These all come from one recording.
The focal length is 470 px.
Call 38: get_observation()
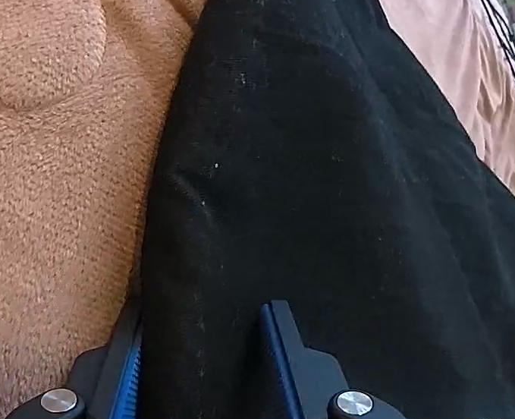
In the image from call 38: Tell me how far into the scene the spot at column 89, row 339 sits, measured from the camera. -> 10.2 cm
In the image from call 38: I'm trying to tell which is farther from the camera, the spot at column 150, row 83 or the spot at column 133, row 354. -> the spot at column 150, row 83
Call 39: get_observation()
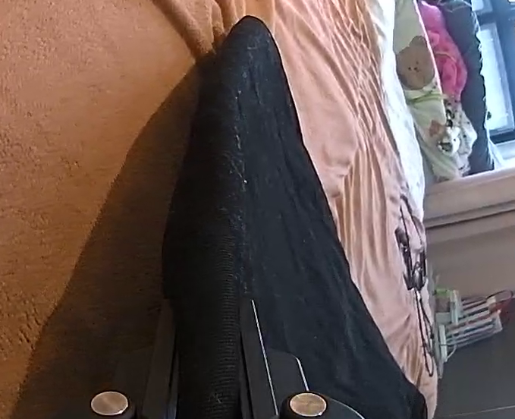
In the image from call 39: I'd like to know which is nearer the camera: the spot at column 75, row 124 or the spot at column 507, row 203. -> the spot at column 75, row 124
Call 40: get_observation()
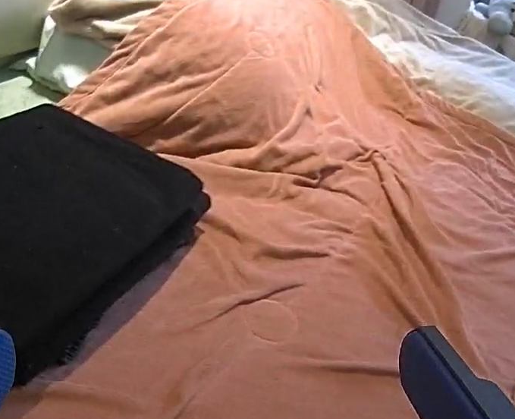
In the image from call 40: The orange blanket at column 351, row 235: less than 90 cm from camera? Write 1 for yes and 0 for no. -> 1
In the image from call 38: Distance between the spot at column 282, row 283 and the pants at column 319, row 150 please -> 4.4 cm
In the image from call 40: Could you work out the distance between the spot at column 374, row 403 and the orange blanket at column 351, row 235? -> 23.2 cm
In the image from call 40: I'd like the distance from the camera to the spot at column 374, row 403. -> 39.3 cm
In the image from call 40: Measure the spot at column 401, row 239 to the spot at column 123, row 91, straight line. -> 41.8 cm
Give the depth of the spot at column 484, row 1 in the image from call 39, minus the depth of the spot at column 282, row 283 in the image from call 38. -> 196.3 cm
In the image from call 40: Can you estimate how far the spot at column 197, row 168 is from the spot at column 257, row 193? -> 8.1 cm
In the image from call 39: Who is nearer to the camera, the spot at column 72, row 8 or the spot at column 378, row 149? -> the spot at column 72, row 8
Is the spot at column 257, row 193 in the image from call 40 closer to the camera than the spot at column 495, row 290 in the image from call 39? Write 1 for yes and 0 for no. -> 1
